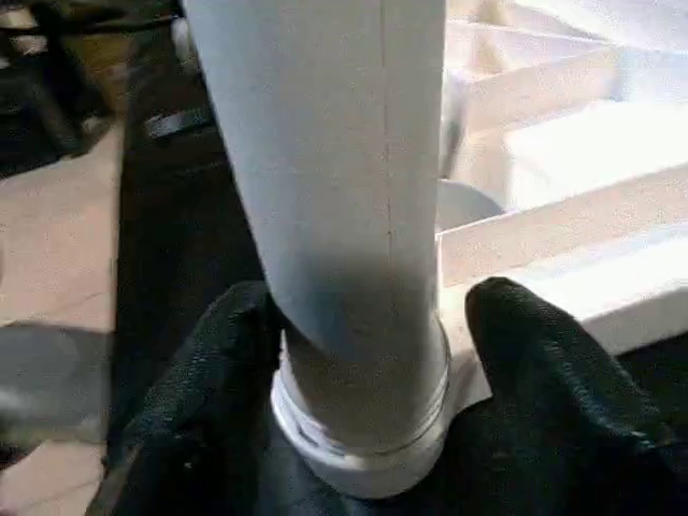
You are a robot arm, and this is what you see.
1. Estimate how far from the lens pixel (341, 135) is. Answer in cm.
6.0 cm.
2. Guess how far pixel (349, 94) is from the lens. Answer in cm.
5.6 cm.
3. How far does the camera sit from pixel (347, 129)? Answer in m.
0.060 m.
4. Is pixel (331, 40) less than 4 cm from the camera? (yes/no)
No.
